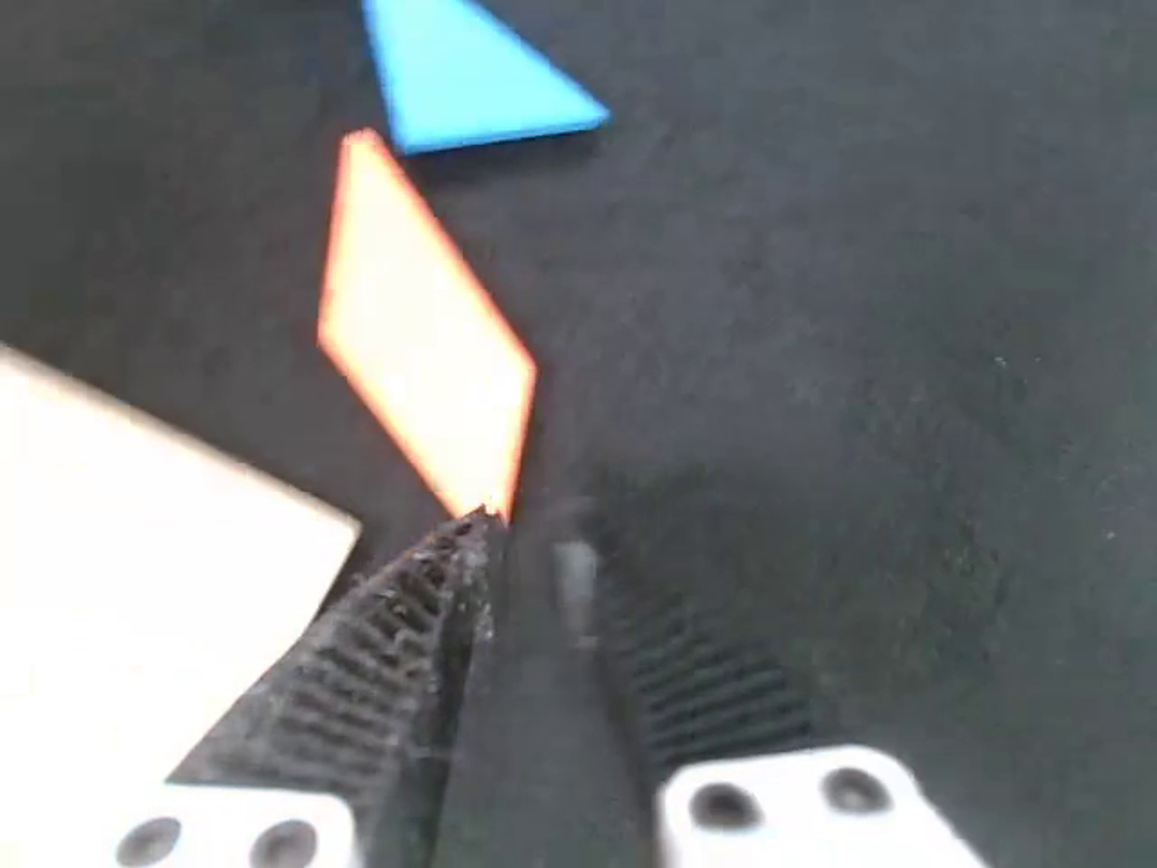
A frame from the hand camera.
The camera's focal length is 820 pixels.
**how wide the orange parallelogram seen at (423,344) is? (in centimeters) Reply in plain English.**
The orange parallelogram seen at (423,344) is approximately 3.0cm in width.

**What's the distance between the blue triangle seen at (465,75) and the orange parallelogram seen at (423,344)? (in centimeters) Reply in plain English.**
A string stretched from the blue triangle seen at (465,75) to the orange parallelogram seen at (423,344) would measure 4.7cm.

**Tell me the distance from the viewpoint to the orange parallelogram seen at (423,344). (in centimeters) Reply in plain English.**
Along the camera's viewing axis, the orange parallelogram seen at (423,344) is 14.9cm out.

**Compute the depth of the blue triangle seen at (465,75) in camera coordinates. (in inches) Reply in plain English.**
In camera coordinates, the blue triangle seen at (465,75) has a depth of 5.6in.

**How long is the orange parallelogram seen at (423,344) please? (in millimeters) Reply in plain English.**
Measured end to end, the orange parallelogram seen at (423,344) is approximately 60mm.

